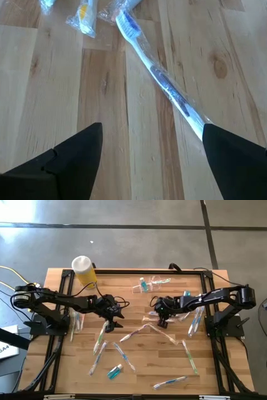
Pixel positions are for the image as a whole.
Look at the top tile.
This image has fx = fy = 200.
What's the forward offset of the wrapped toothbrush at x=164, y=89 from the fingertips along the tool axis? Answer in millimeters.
90mm or so.
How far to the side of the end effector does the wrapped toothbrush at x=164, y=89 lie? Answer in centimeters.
1.6cm right to line up with the wrapped toothbrush at x=164, y=89.
